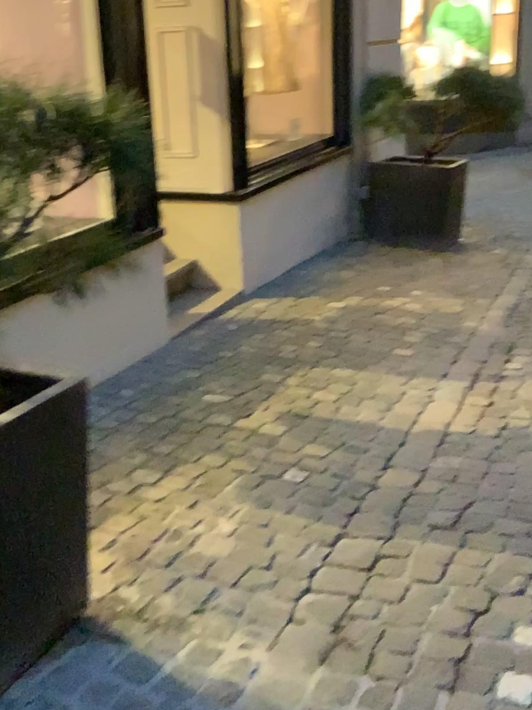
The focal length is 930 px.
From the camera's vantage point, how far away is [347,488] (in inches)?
117

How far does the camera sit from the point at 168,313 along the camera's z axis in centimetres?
464

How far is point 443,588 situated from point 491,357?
6.38 feet

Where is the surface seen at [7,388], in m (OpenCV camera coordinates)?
(-0.55, 0.07, 1.99)

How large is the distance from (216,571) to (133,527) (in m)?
0.33

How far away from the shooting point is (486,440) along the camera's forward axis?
3299 mm

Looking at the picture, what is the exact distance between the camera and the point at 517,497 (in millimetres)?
2856

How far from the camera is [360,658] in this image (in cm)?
214

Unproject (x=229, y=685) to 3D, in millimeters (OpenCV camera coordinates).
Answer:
(-79, 716, 2072)

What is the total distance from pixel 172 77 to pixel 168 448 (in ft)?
8.00

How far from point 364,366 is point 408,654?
2052 mm

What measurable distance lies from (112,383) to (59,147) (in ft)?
6.08

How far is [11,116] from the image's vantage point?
2.01 m

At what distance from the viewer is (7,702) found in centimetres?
199

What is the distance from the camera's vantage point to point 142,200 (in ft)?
6.79

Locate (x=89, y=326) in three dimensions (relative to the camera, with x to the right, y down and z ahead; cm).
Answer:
(-71, -11, 373)

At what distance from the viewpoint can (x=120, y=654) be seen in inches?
84.9
